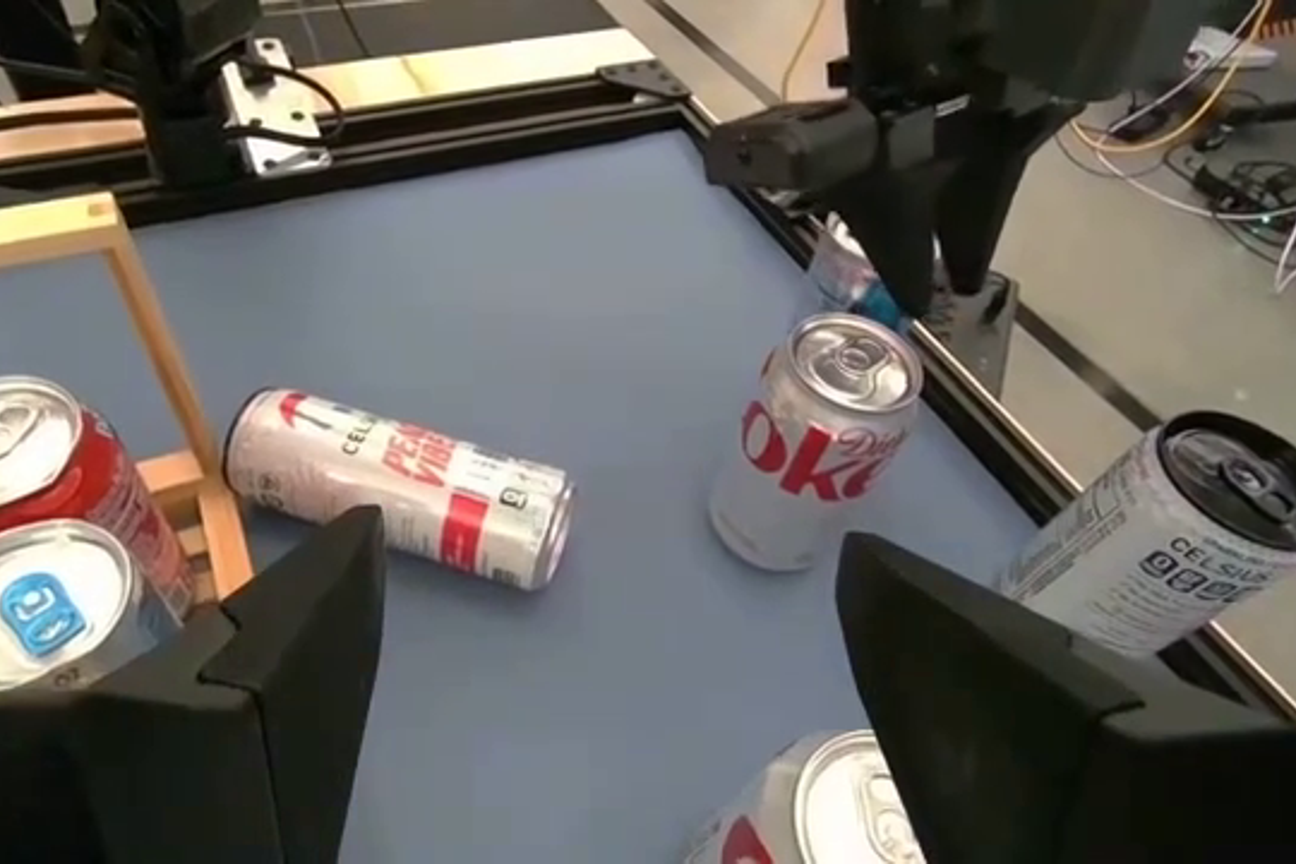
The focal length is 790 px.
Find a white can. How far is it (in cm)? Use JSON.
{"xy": [829, 416], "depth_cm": 30.4}
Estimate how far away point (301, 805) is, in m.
0.073
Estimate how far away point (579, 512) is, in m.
0.399
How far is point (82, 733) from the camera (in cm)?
4.1
